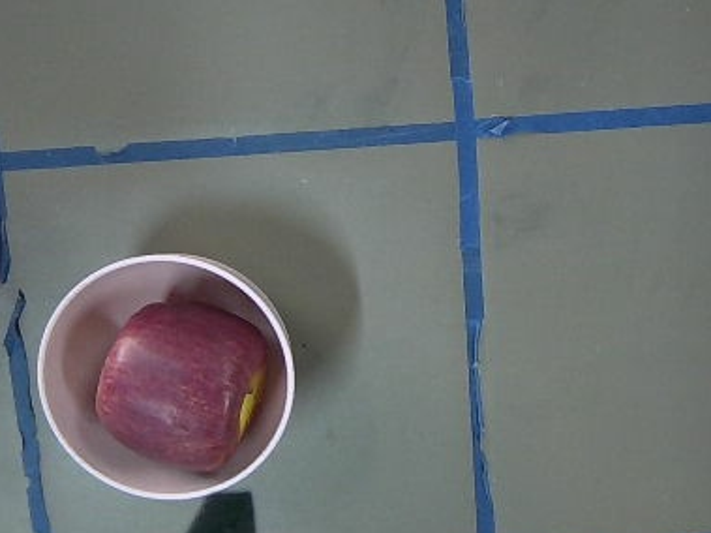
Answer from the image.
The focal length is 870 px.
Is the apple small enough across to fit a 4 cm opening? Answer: no
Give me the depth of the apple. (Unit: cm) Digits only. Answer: 39.0
